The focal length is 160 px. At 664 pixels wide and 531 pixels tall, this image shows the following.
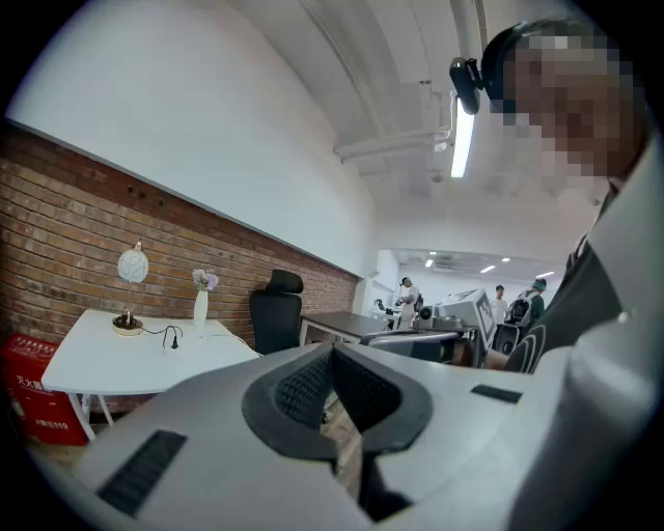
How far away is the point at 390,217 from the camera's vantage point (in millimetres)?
3086

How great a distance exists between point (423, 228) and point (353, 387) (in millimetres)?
3271

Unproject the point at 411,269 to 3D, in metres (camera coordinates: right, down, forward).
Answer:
(3.173, 0.131, 5.856)

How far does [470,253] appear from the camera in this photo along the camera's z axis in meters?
2.273

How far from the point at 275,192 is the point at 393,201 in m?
2.776

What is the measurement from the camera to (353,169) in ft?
7.311

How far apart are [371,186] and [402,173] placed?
25.97 inches

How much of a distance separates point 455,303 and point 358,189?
8.726 ft

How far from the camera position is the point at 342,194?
202.2 cm

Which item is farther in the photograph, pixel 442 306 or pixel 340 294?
pixel 340 294

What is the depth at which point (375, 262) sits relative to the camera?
3088 mm

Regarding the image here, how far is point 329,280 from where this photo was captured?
219.9 centimetres

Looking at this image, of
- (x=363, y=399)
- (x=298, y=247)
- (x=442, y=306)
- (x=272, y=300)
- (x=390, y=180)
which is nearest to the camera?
(x=363, y=399)

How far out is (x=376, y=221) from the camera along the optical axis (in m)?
3.221

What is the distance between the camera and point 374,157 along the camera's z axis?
67.10 inches

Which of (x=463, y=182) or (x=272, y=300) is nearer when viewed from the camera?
(x=272, y=300)

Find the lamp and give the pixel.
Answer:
(132, 267)

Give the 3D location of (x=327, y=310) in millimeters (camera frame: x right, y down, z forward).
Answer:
(-64, 656, 2238)
